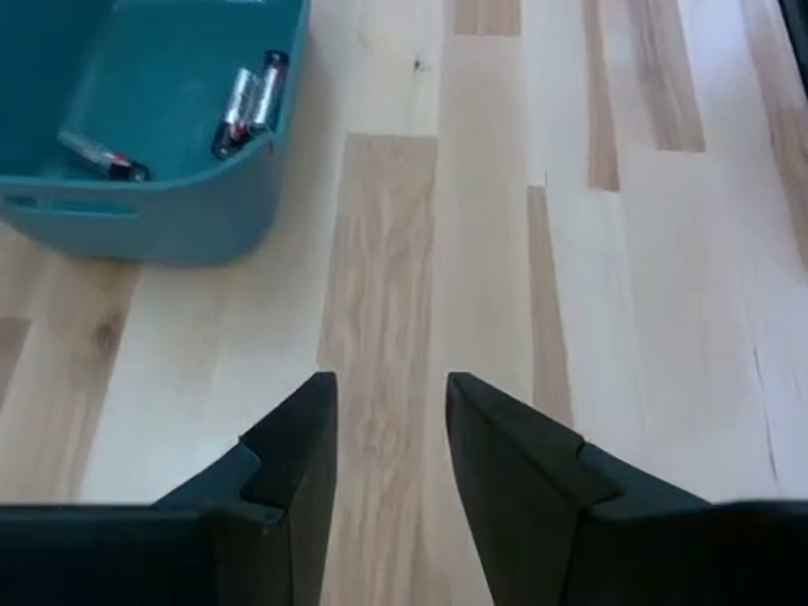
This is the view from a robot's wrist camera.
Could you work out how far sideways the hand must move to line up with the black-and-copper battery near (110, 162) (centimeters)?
Left by 12.1 centimeters
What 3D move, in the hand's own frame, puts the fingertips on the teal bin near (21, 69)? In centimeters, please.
Left by 16.1 centimeters, up by 7.4 centimeters and forward by 18.1 centimeters
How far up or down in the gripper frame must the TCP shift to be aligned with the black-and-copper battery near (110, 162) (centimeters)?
Up by 3.2 centimeters
